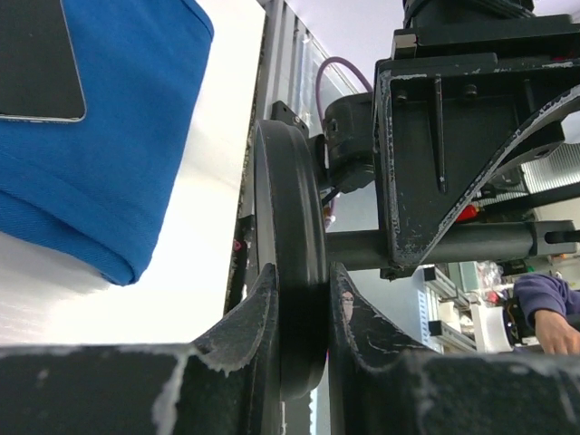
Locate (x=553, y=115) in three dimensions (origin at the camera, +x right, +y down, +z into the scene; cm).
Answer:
(11.0, -4.3, 15.7)

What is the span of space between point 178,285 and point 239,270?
0.247ft

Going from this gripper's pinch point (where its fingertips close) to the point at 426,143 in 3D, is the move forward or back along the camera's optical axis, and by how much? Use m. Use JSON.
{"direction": "forward", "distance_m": 0.020}

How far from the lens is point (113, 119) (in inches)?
11.76

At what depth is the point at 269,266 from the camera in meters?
0.12

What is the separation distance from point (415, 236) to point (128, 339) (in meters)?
0.22

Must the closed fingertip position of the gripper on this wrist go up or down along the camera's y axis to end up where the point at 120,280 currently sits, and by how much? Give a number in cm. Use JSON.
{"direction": "down", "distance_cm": 2.2}

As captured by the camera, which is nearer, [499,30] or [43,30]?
[499,30]

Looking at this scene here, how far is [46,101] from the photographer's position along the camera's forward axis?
0.844 ft

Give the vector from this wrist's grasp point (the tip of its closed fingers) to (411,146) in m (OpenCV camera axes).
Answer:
(0.047, -0.050, 0.020)

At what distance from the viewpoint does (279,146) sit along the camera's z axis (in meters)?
0.13

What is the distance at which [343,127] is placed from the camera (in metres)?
0.39

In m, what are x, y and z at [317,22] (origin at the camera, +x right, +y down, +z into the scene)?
(0.046, -0.321, 0.641)

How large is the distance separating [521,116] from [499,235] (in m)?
0.05

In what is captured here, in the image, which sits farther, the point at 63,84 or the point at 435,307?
the point at 435,307

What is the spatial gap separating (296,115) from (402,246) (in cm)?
41.2

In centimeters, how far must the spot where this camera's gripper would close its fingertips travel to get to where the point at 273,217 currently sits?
3.6

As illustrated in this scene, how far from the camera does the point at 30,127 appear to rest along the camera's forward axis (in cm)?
24.6

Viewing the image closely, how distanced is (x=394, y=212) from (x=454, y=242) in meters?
0.03

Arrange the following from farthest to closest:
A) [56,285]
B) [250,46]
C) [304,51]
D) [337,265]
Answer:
[304,51] → [250,46] → [56,285] → [337,265]

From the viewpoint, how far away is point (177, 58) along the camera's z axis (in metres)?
0.37

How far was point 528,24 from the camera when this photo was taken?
163 mm

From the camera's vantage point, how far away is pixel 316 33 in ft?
2.16

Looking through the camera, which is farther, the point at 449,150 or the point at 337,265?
the point at 449,150

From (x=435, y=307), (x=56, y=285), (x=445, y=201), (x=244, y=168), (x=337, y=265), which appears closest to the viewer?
(x=337, y=265)

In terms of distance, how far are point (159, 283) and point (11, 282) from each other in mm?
98

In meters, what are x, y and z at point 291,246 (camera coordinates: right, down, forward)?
(0.001, 0.009, 0.117)
